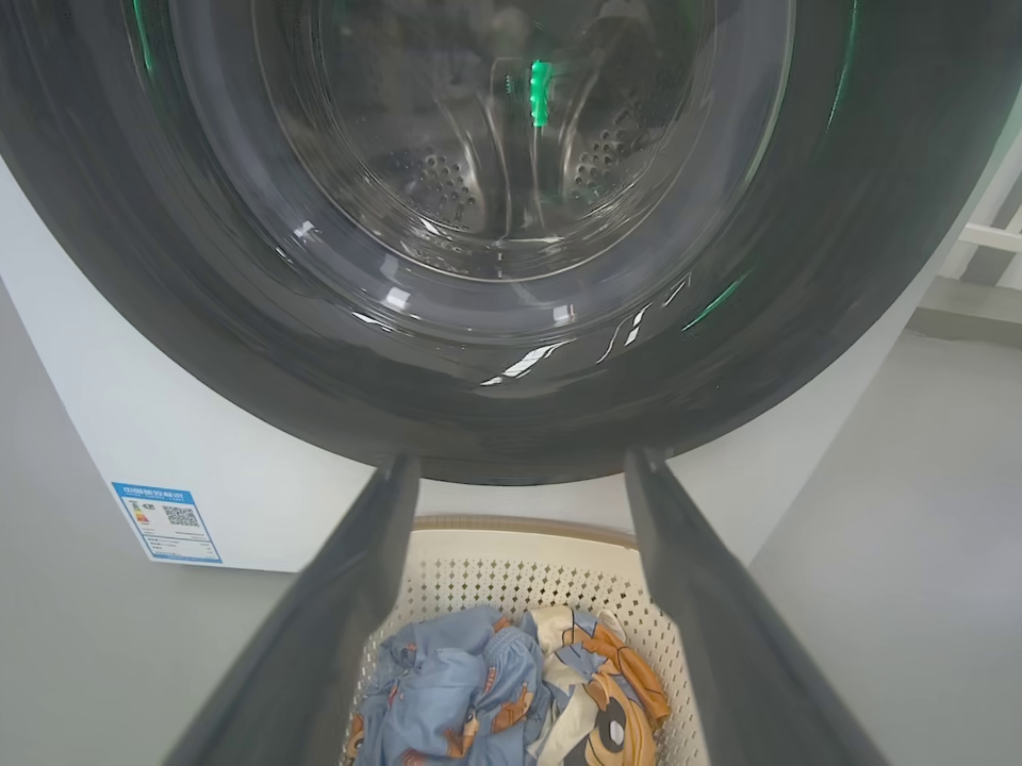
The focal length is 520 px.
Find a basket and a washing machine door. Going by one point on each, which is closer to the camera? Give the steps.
Basket: pixel (514, 563), depth ≈ 47.6 cm
Washing machine door: pixel (122, 246), depth ≈ 27.9 cm
Depths: 27.9 < 47.6
Closer to the camera: washing machine door
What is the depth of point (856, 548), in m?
0.69
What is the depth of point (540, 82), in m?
0.30
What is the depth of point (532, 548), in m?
0.47
